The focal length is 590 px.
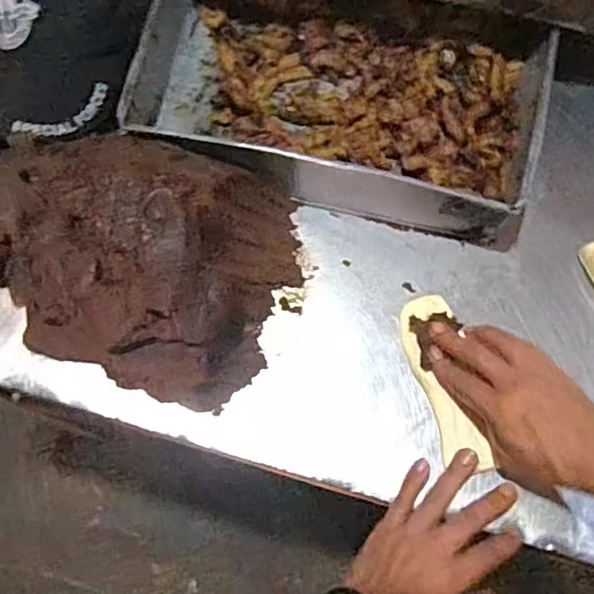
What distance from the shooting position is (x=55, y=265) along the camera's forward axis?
427mm

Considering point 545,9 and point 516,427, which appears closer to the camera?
point 516,427

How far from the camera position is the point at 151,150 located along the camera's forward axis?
472 mm

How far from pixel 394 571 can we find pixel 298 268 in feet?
0.829

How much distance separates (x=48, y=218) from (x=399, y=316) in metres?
0.292

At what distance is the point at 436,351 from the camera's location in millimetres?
484

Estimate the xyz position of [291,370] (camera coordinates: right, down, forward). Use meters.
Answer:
(-0.005, 0.062, 0.499)

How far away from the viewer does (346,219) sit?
54.5 cm

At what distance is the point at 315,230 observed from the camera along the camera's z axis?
0.540 m

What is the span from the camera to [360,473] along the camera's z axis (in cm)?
48.3

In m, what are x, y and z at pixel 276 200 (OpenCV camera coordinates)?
(-0.019, -0.088, 0.537)

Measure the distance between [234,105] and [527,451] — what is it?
39.0cm

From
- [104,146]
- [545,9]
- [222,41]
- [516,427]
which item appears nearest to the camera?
[516,427]

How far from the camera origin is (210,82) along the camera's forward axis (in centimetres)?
58.7

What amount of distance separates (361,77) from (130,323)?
35.3 cm

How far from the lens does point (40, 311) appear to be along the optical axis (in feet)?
1.509

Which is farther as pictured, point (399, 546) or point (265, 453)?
point (265, 453)

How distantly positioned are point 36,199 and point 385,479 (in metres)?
0.347

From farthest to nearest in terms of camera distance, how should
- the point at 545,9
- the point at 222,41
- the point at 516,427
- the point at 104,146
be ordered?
the point at 222,41 → the point at 545,9 → the point at 104,146 → the point at 516,427

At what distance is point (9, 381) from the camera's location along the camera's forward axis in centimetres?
48.5

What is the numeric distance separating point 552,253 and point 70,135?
0.443 meters

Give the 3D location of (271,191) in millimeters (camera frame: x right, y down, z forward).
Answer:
(-24, -97, 534)

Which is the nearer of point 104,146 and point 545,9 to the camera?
point 104,146
